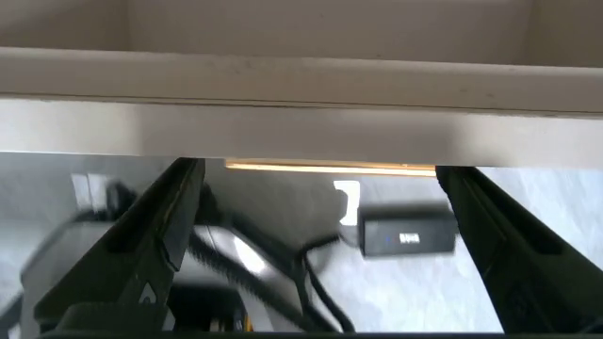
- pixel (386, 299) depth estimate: 81.5 centimetres
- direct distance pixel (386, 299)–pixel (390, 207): 26.9 centimetres
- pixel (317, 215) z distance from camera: 73.6 centimetres
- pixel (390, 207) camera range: 73.3 centimetres
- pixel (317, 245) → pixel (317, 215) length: 8.1 centimetres
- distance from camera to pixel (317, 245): 76.0 centimetres
